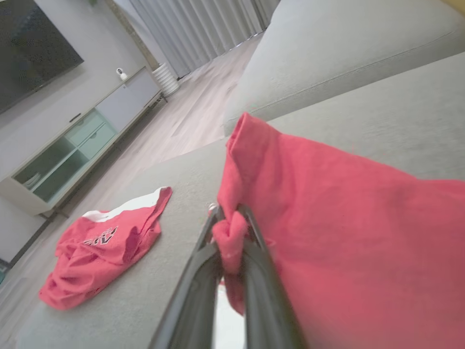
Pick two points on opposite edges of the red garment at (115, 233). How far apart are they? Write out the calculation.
Actual span ≈ 27.3 cm
Edges: (39, 296), (170, 188)
Span in pixels = √((170 − 39)² + (296 − 188)²) = 170 px
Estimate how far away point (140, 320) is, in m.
0.253
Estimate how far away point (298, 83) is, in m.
0.535
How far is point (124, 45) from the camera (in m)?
3.116
